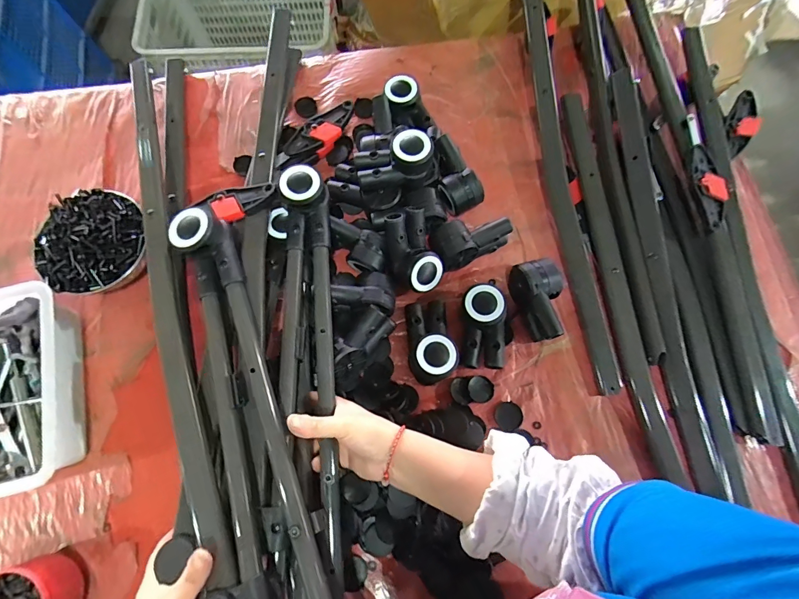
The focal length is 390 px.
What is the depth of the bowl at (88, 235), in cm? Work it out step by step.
Edge pixels: (33, 241), (145, 241)
Actual size ≈ 15.3 cm
Size in pixels = 145 − 33 = 112 px
Depth = focal length × actual size ÷ size in pixels = 390 × 15.3 ÷ 112 = 53.3 cm
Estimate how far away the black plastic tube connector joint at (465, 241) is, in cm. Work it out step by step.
Edge pixels: (436, 253), (508, 218)
Actual size ≈ 11.0 cm
Size in pixels = √((508 − 436)² + (253 − 218)²) = 80 px
Depth = focal length × actual size ÷ size in pixels = 390 × 11.0 ÷ 80 = 53.6 cm
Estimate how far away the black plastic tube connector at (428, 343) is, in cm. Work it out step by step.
Edge pixels: (416, 302), (439, 381)
Actual size ≈ 10.6 cm
Size in pixels = √((439 − 416)² + (381 − 302)²) = 82 px
Depth = focal length × actual size ÷ size in pixels = 390 × 10.6 ÷ 82 = 50.4 cm
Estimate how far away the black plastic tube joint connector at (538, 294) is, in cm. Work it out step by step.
Edge pixels: (535, 259), (535, 341)
Actual size ≈ 10.7 cm
Size in pixels = 341 − 259 = 82 px
Depth = focal length × actual size ÷ size in pixels = 390 × 10.7 ÷ 82 = 50.9 cm
